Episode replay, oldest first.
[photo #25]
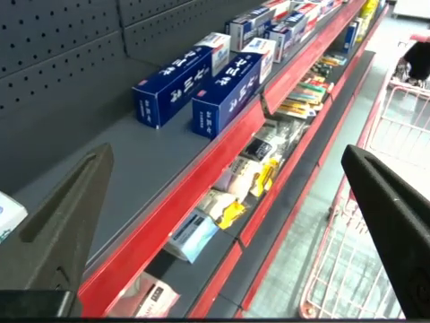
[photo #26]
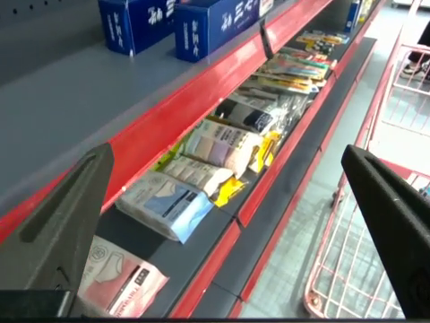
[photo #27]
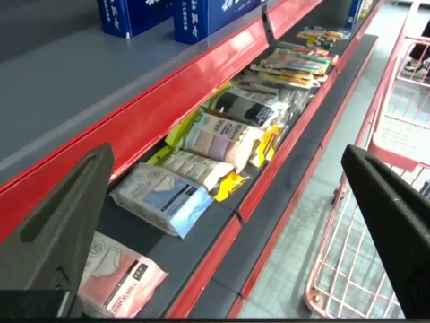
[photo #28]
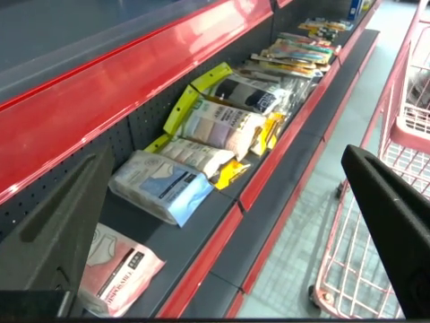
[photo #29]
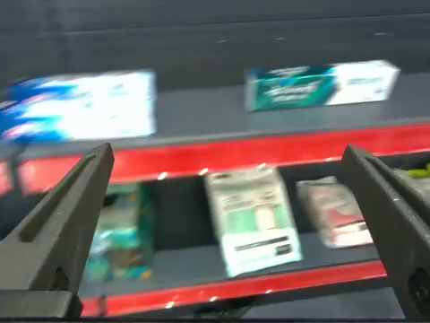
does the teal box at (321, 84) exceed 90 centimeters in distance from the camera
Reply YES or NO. NO
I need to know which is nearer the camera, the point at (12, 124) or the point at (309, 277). Weighing the point at (12, 124) against the point at (309, 277) for camera distance, the nearer is the point at (12, 124).
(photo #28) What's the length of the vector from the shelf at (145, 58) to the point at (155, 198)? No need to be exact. distance from the shelf at (145, 58) to the point at (155, 198) is roughly 40 centimeters
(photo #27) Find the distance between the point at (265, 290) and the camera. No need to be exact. The point at (265, 290) appears at a camera distance of 106 centimeters.
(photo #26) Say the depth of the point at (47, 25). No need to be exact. Measured from the camera, the point at (47, 25) is 43 centimeters away.
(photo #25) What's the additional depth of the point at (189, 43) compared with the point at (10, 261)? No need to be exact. The distance from the camera to the point at (189, 43) minus the distance to the point at (10, 261) comes out to 62 centimeters.
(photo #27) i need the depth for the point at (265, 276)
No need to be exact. Relative to the camera, the point at (265, 276) sits at a depth of 109 centimeters.
